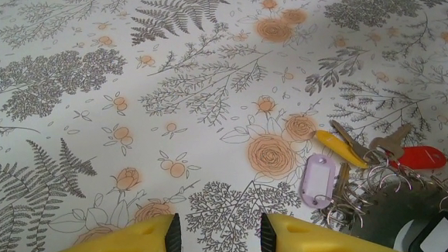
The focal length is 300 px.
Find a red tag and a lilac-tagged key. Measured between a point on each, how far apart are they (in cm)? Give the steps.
Red tag: at (418, 157), depth ~ 24.7 cm
Lilac-tagged key: at (316, 189), depth ~ 23.1 cm
Gap across the image ~ 9.2 cm
Depth gap = 24.7 - 23.1 = 1.6 cm
Distance = sqrt(gap across the image**2 + depth gap**2) = sqrt(9.2**2 + 1.6**2) = 9.3 cm
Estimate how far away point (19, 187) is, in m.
0.23
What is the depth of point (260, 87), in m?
0.30
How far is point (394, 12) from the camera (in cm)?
39.2
